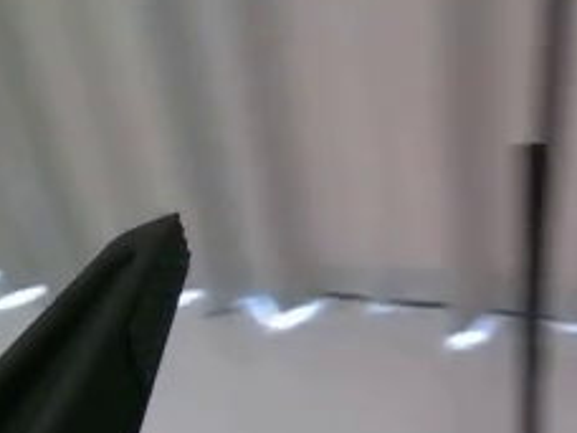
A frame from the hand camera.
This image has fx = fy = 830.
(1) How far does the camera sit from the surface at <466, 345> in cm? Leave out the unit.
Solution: 166
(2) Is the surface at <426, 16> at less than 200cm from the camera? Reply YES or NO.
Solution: YES
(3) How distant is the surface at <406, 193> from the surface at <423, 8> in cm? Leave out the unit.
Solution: 40
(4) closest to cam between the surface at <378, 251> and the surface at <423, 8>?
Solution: surface at <423, 8>
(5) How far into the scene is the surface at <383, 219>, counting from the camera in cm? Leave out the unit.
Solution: 171
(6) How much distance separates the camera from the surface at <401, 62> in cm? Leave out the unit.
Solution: 147
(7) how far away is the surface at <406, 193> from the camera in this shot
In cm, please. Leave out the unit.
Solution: 164
